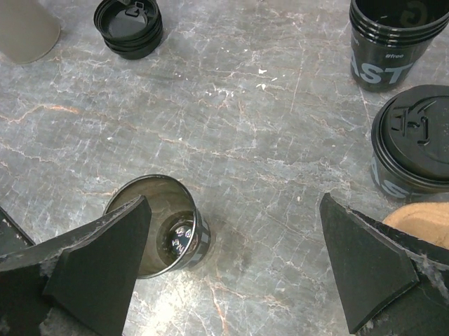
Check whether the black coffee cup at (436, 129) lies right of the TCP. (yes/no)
yes
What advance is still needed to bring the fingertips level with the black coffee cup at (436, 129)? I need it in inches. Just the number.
3.4
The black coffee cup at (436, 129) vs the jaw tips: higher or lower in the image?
higher
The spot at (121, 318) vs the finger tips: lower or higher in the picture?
lower
